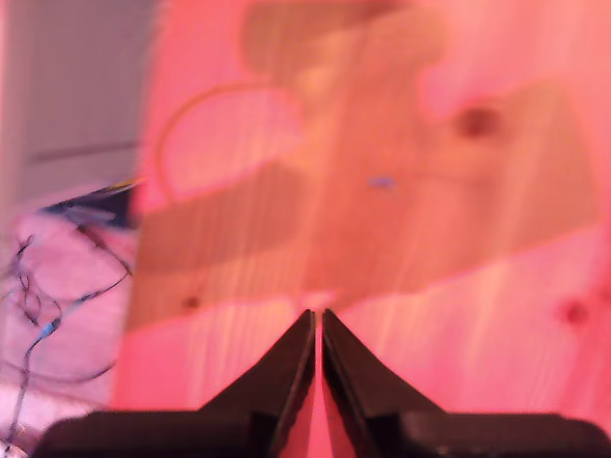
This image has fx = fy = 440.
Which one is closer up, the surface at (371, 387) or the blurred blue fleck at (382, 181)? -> The closer one is the surface at (371, 387).
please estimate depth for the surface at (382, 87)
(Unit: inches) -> That's 8.0 in.
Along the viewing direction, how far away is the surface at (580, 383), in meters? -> Depth: 0.220 m.
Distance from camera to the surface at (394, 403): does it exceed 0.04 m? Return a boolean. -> true
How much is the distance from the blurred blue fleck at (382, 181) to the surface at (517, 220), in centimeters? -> About 6.7 cm, straight-line.
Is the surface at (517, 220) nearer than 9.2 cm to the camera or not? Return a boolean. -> false
